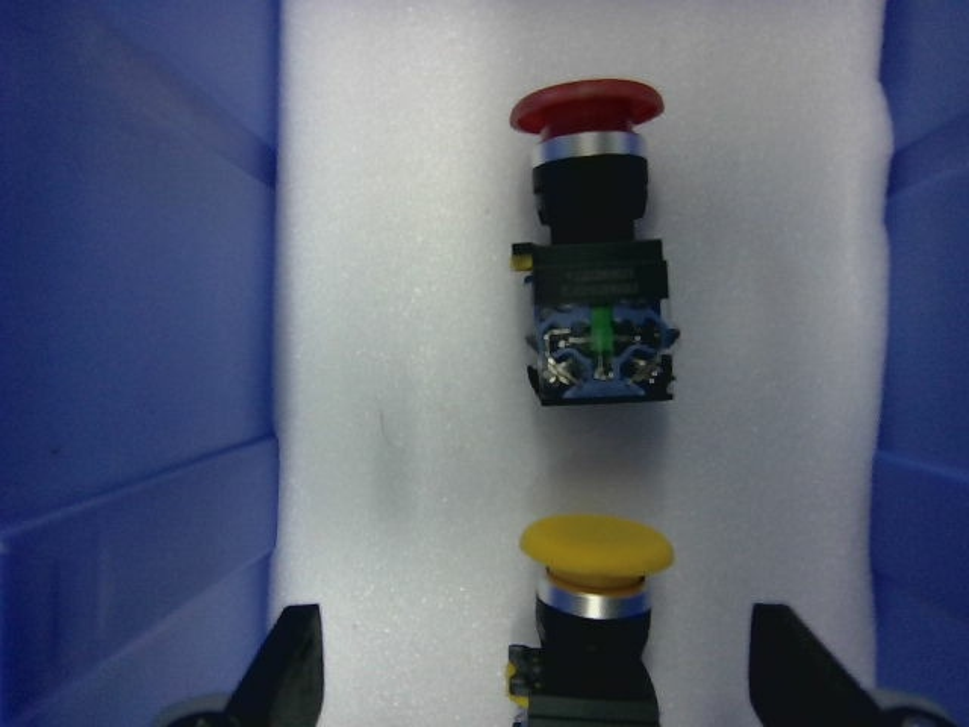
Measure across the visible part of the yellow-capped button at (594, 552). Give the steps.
Physical size: about 3.9 cm
Opposite edges: (524, 552), (673, 552)
Apparent size = 673 - 524 = 149 px
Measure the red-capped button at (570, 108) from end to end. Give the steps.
Physical size: about 3.6 cm
Opposite edges: (511, 115), (660, 99)
Apparent size = sqrt((660 - 511)^2 + (115 - 99)^2) = 150 px
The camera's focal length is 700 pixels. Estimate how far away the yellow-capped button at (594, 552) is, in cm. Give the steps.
Depth = focal length * physical size / apparent size = 700 * 3.9 / 149 = 18.3 cm
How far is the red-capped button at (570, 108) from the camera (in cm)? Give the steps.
Depth = focal length * physical size / apparent size = 700 * 3.6 / 150 = 16.8 cm
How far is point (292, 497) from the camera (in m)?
0.203
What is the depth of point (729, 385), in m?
0.198
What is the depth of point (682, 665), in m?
0.199
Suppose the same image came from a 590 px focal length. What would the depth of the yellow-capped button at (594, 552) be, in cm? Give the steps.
Depth = focal length * physical size / apparent size = 590 * 3.9 / 149 = 15.4 cm
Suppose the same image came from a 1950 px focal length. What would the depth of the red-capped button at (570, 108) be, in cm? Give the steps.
Depth = focal length * physical size / apparent size = 1950 * 3.6 / 150 = 46.8 cm
